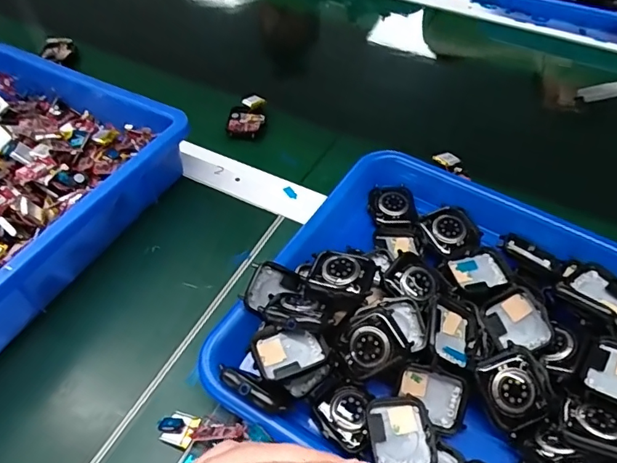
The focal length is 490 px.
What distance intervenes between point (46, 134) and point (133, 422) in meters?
0.258

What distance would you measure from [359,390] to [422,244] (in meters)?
0.124

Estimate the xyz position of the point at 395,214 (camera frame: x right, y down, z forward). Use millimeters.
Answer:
(69, -13, 387)

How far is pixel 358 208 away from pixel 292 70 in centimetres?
111.9

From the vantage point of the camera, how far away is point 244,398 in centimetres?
26.9

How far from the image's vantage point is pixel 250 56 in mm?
1397

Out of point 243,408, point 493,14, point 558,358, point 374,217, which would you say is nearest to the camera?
point 243,408

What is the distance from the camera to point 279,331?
301 millimetres

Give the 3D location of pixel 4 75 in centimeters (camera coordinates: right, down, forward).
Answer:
(-29.3, -15.0, 47.6)

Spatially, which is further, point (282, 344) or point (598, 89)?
point (598, 89)

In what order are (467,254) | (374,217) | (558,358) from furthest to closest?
(374,217) → (467,254) → (558,358)

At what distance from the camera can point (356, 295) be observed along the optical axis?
30.9 cm

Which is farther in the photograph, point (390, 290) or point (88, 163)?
point (88, 163)

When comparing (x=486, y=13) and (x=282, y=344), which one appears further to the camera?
(x=486, y=13)

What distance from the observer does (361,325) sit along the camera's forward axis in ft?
0.972

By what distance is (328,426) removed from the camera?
0.285m

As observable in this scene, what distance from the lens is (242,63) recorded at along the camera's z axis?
4.609ft

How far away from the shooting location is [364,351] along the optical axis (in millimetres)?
292

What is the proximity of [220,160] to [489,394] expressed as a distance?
0.305m

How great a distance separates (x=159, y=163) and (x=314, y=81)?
3.846 feet

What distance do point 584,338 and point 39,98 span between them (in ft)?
1.613

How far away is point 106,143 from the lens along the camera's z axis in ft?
1.361

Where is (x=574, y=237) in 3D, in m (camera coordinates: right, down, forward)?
(0.210, 0.005, 0.383)
